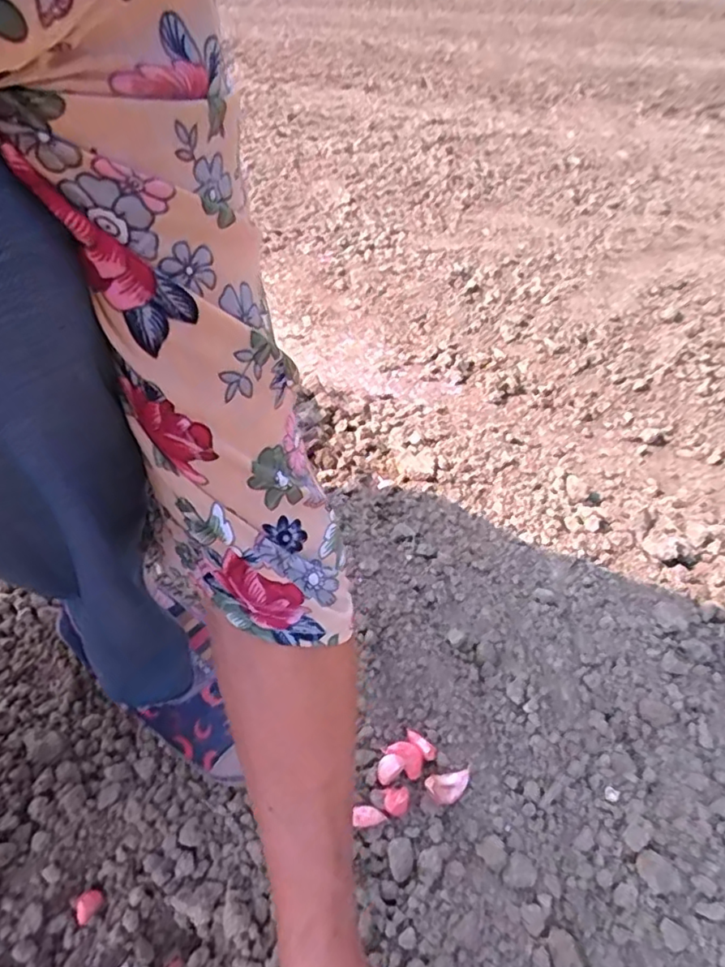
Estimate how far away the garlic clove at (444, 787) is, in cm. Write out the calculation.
Edge pixels: (424, 783), (468, 783)
Actual size ≈ 3.2 cm
Size in the image = 468 − 424 = 44 px
Focal length ≈ 590 px
Depth = focal length × actual size / size in the image = 590 × 3.2 / 44 = 42.9 cm
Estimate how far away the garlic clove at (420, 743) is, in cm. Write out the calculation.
Edge pixels: (408, 729), (434, 760)
Actual size ≈ 3.0 cm
Size in the image = √((434 − 408)² + (760 − 729)²) = 40 px
Depth = focal length × actual size / size in the image = 590 × 3.0 / 40 = 44.2 cm
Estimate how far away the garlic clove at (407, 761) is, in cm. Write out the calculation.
Edge pixels: (391, 744), (420, 776)
Actual size ≈ 3.2 cm
Size in the image = √((420 − 391)² + (776 − 744)²) = 43 px
Depth = focal length × actual size / size in the image = 590 × 3.2 / 43 = 43.9 cm
